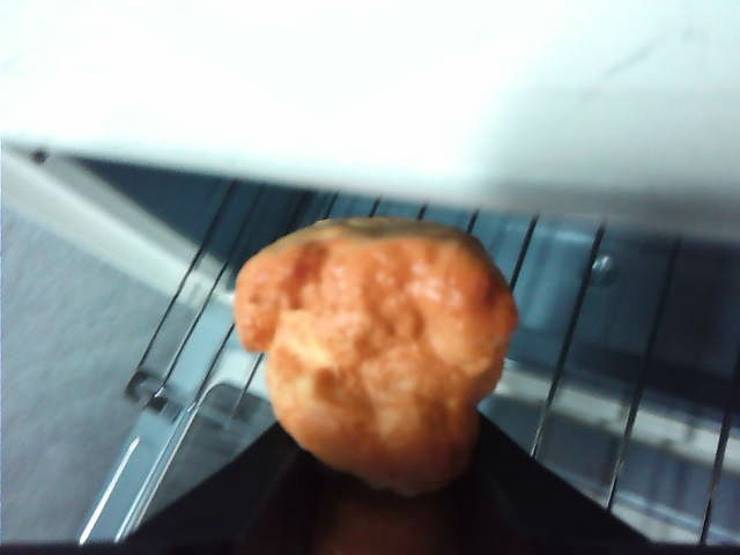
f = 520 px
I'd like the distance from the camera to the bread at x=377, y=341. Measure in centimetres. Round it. 8cm
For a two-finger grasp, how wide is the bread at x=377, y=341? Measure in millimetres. 45mm
